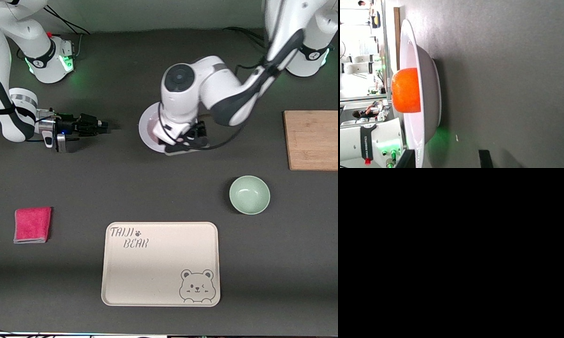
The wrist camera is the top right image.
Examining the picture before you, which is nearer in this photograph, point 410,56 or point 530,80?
point 530,80

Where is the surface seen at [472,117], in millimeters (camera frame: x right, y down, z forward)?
(19, 30, 223)

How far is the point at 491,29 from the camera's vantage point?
0.569 feet

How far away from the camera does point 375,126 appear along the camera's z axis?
89.7 centimetres

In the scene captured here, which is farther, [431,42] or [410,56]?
[410,56]

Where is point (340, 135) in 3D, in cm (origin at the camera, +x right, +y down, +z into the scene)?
(-37.9, 17.5, 84.7)

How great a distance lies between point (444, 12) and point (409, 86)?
10.7cm

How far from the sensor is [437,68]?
1.082ft

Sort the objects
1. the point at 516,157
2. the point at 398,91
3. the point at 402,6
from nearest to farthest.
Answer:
the point at 516,157
the point at 398,91
the point at 402,6

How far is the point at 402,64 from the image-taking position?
43.3 centimetres

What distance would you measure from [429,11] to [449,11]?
0.097m

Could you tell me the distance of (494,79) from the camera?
0.175 meters

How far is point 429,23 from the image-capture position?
0.357 meters

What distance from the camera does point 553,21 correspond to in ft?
0.372

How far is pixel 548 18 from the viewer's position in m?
0.117

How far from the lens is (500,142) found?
0.175m

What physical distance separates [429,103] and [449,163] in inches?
3.35

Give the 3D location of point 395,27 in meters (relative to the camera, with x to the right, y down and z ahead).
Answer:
(-0.172, -0.172, 0.751)

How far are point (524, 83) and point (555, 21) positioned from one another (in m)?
0.040

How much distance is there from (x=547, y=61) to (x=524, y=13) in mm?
33

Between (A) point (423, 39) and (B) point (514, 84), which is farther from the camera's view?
(A) point (423, 39)

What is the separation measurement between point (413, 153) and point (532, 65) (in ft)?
0.302

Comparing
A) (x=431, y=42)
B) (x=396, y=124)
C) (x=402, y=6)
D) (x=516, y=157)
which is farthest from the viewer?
(x=396, y=124)
